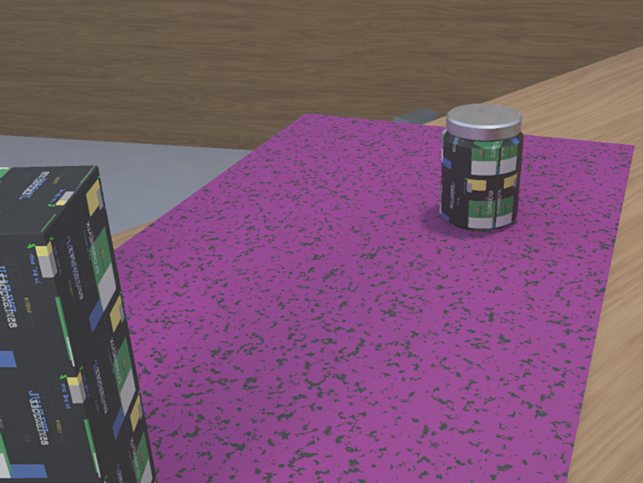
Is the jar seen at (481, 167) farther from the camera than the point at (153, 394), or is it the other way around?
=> jar seen at (481, 167)
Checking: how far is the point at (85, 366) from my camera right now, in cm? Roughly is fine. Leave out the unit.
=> 33
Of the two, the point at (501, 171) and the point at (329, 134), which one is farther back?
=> point at (329, 134)
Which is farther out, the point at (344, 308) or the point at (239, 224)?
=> point at (239, 224)
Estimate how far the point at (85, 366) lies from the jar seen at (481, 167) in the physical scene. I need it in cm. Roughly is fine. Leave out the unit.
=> 45
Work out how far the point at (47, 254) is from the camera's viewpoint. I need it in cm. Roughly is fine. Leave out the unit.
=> 29
